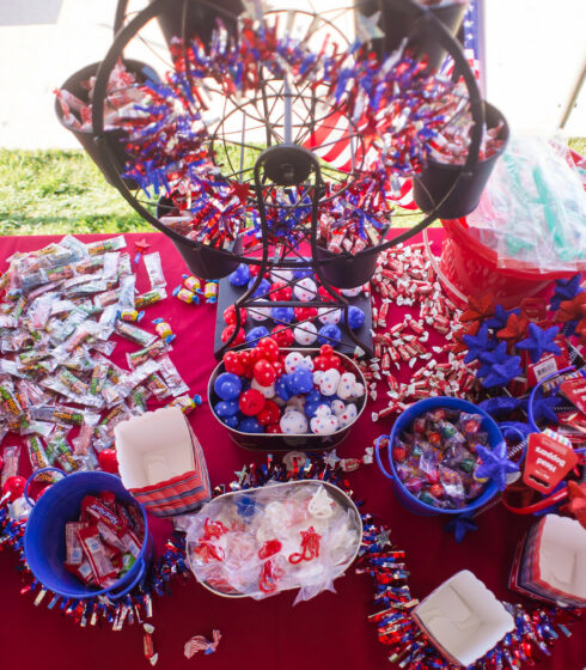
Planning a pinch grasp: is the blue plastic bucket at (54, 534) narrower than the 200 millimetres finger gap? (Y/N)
Y

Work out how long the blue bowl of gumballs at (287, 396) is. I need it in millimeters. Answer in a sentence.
Along its longest axis, the blue bowl of gumballs at (287, 396) measures 211 millimetres.

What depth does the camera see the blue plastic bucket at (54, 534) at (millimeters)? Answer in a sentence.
The distance between the lens and the blue plastic bucket at (54, 534) is 810 millimetres.

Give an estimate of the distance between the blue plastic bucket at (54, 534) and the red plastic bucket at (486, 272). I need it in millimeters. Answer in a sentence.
A straight line from the blue plastic bucket at (54, 534) to the red plastic bucket at (486, 272) would be 684 millimetres long.

